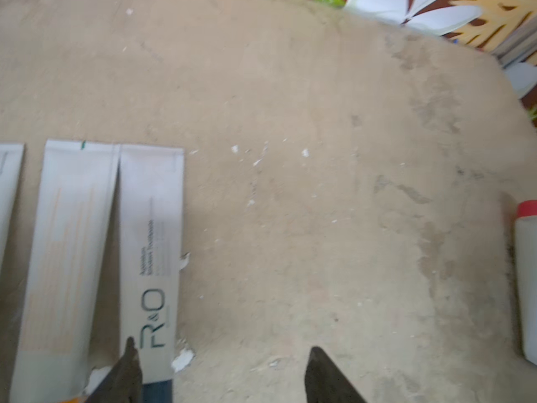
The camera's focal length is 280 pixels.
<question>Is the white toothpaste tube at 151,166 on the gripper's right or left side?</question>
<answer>Left.</answer>
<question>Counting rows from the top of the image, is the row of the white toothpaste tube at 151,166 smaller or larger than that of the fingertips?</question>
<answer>Smaller.</answer>
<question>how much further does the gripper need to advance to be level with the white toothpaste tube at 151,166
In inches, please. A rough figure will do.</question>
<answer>Roughly 6 inches.</answer>
